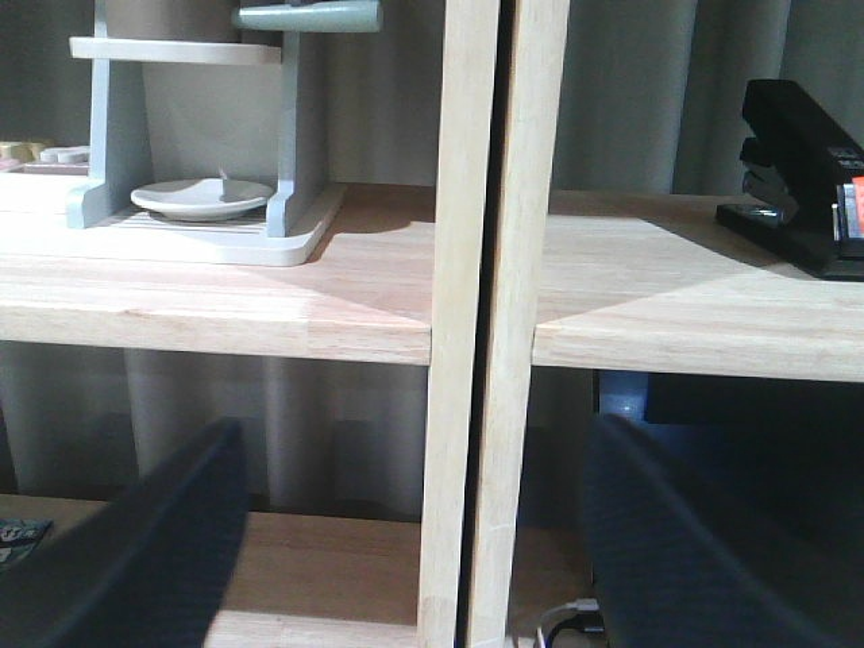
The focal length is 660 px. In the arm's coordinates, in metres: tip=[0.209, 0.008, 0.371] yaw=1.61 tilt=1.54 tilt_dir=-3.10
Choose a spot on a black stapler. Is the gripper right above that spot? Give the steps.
Black stapler: pixel (802, 161)
Where the gripper would land: (408, 641)
Offset right in the picture ≈ 0.223 m
Offset up in the picture ≈ 0.276 m
Picture right, in the arm's axes = (cos(yaw), sin(yaw)) = (cos(1.61), sin(1.61)) = (-0.039, 0.999)
Picture up, in the arm's axes = (-sin(yaw), cos(yaw)) = (-0.999, -0.039)
Move = offset right × picture right + offset up × picture up = 0.223 × (-0.039, 0.999) + 0.276 × (-0.999, -0.039) = (-0.284, 0.212) m
Goal = tip + move = (0.209, 0.008) + (-0.284, 0.212) = (-0.075, 0.220) m
Distance to move = √((-0.284)² + 0.212²) = 0.354 m
Lined up (within 0.02 m)? 0.354 ≥ 0.02, so no
